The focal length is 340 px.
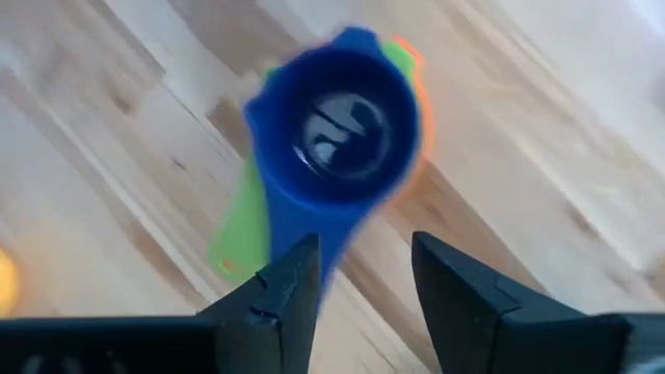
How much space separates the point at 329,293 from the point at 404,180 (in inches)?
3.48

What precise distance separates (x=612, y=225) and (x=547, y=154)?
55 millimetres

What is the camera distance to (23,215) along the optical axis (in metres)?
0.251

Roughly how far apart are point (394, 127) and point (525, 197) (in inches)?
3.46

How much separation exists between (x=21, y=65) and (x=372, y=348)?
1.043 ft

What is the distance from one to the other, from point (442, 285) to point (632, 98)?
7.38 inches

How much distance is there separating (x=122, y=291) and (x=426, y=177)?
0.757ft

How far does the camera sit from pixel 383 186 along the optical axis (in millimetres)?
200

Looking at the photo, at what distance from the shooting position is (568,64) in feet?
0.620

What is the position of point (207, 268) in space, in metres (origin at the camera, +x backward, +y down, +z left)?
(-0.233, 0.056, 0.091)

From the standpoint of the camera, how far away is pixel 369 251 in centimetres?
21.4

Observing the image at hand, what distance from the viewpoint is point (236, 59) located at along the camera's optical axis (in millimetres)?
217

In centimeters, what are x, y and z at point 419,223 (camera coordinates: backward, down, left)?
(-20.8, 2.2, -5.0)

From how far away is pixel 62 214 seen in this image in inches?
9.70

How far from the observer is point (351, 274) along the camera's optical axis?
0.713ft

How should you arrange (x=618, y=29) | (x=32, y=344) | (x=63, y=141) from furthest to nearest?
(x=63, y=141)
(x=618, y=29)
(x=32, y=344)

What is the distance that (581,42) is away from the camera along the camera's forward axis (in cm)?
18.7

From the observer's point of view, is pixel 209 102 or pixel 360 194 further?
pixel 209 102

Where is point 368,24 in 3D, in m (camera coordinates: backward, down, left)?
(-0.203, -0.099, -0.018)

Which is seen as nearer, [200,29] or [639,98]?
[639,98]

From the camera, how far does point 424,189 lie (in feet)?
0.677

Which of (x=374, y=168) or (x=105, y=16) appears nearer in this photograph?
(x=374, y=168)

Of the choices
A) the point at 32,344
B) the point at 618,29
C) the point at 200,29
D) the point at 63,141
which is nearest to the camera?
the point at 32,344
